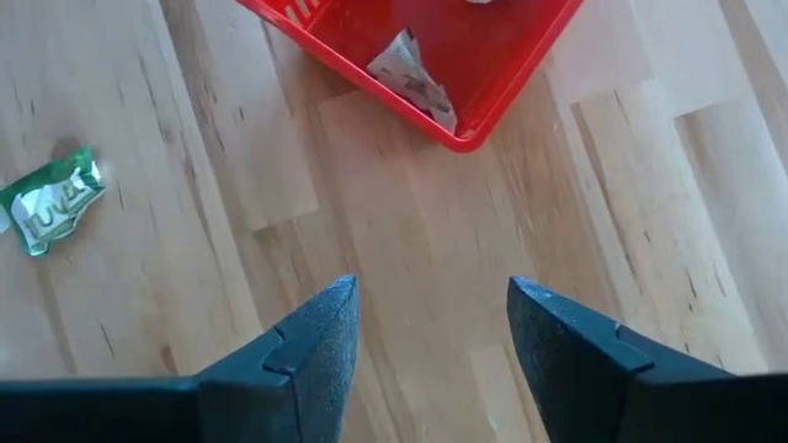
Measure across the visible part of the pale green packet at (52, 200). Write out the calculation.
Real size ≈ 3.5 cm
Edge pixels: (35, 171), (71, 233)
Size in the image = √((71 − 35)² + (233 − 171)²) = 72 px
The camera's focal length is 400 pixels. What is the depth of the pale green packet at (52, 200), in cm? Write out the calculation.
Depth = focal length × real size / size in the image = 400 × 3.5 / 72 = 19.4 cm
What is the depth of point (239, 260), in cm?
19.0
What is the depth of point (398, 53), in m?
0.184
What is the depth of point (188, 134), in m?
0.194
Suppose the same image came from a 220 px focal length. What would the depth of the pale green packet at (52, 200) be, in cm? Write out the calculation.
Depth = focal length × real size / size in the image = 220 × 3.5 / 72 = 10.7 cm
